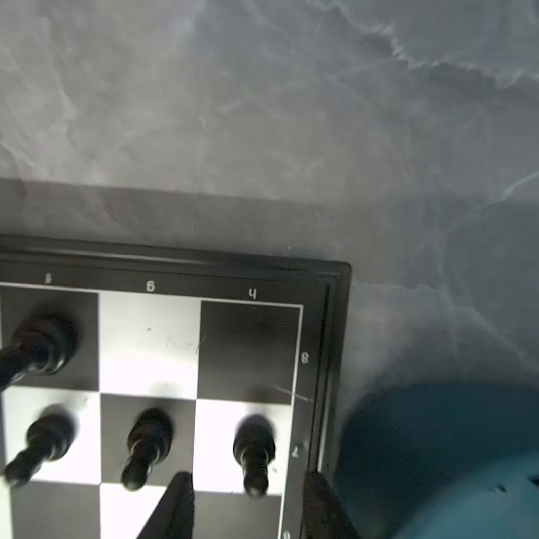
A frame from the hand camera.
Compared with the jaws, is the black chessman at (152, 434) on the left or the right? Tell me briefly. Aligning the TCP with the black chessman at (152, 434) requires a shift to the left.
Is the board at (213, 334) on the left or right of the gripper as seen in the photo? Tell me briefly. Compared with the jaws, the board at (213, 334) is off to the left.
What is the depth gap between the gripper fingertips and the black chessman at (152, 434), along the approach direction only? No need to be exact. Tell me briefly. The axial distance from the jaws to the black chessman at (152, 434) is 1 in.
